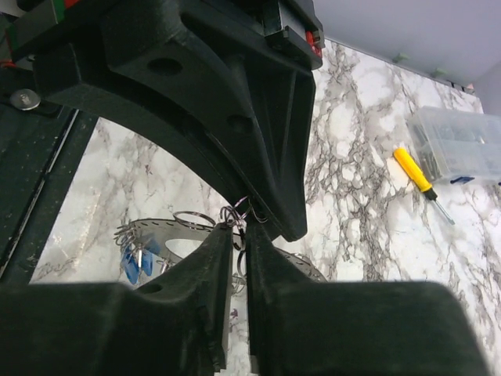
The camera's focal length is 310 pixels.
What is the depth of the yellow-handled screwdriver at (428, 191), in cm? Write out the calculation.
Physical size: about 14.8 cm
Opposite edges: (397, 149), (452, 224)
Apparent size = sqrt((452 - 397)^2 + (224 - 149)^2) = 93 px
Distance from the camera = focal length * physical size / apparent size = 310 * 14.8 / 93 = 49.3 cm
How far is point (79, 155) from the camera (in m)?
0.365
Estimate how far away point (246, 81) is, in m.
0.096
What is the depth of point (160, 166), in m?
0.387
